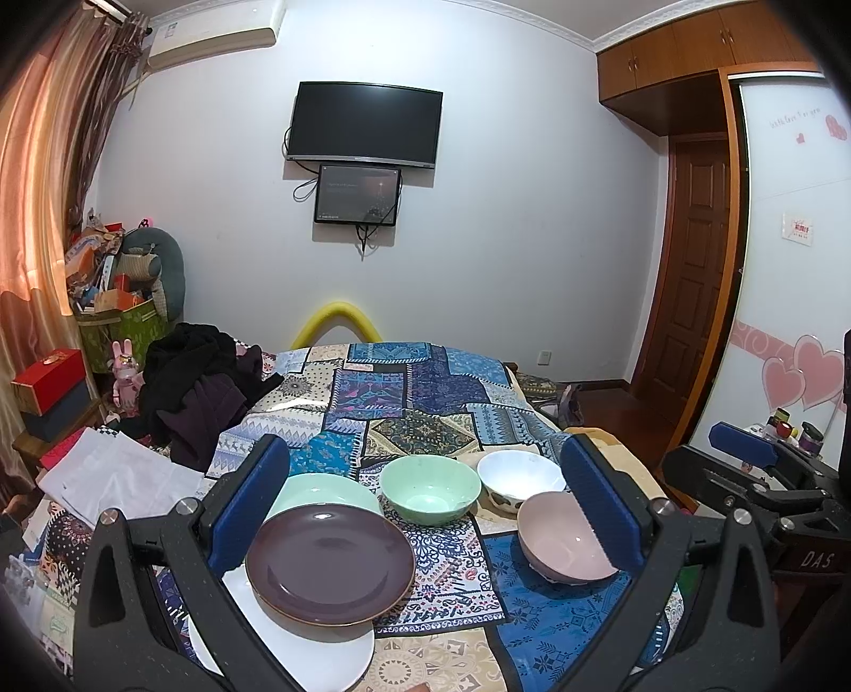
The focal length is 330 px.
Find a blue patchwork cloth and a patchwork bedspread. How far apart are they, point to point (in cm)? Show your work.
Blue patchwork cloth: pixel (391, 352), depth ≈ 101.4 cm
Patchwork bedspread: pixel (480, 620), depth ≈ 24.8 cm
Offset across the image ≈ 31.2 cm
Depth offset = 101.4 − 24.8 = 76.6 cm
Straight-line distance = √(offset across the image² + depth offset²) = √(31.2² + 76.6²) = 82.7 cm
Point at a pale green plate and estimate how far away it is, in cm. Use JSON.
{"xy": [306, 488], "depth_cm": 45.1}
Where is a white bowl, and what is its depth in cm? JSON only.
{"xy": [512, 477], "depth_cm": 51.2}
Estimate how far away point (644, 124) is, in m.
1.535
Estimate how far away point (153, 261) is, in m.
1.164
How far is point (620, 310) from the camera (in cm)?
205.0
